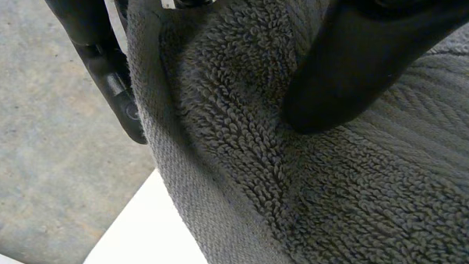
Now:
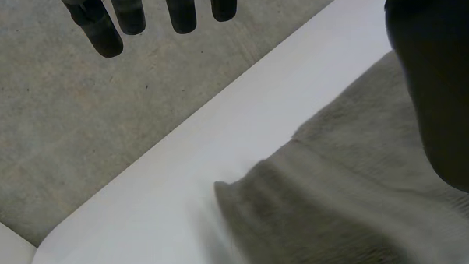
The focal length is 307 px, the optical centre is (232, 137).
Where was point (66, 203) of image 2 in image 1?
[93, 227]
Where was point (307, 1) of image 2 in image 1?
out of view
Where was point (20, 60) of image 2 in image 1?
out of view
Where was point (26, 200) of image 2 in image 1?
[48, 233]
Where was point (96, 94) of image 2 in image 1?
[97, 95]
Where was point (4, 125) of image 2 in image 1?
[0, 154]
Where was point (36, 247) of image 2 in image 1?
out of view
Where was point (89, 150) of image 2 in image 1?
[104, 162]
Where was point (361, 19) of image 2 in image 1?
out of view
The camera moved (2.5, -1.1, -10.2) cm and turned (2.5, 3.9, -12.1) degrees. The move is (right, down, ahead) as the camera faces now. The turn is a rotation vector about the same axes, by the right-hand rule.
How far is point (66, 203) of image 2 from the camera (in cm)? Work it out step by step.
Same point in image 1: (93, 227)
Lens distortion: small
With the camera's turn undone = (93, 227) rotated by (-2.5, -3.9, 12.1) degrees = (47, 210)
Parallax in x = 47 - 66 = -19 px
Pixels from centre = 47 - 232 = -185 px
Depth = (focal length * move right - pixels from centre * move ahead) / parallax = (307 * 2.5 - (-185) * (-10.2)) / (-19) = (767.5 - 1887) / (-19) = -1119.5 / (-19) = 58.9 cm
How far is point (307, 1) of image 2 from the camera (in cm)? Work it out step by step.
Same point in image 1: out of view, so can't triangulate
Depth ≈ 66.9 cm
